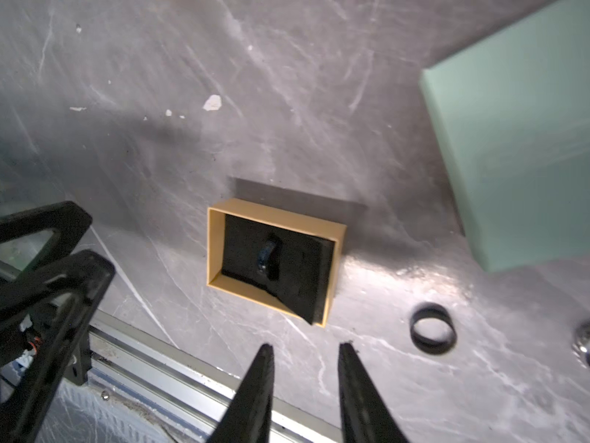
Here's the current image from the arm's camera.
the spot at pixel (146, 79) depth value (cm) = 16.7
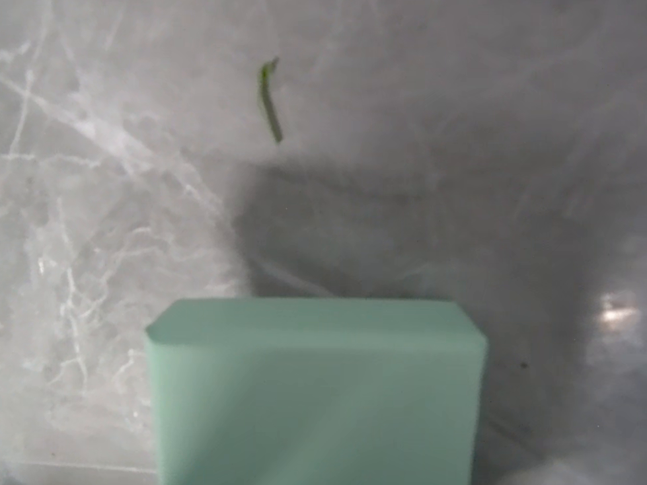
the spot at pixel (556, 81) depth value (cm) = 6.8
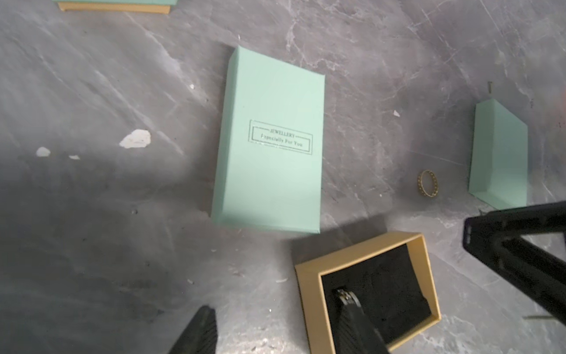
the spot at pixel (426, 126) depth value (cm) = 23.0
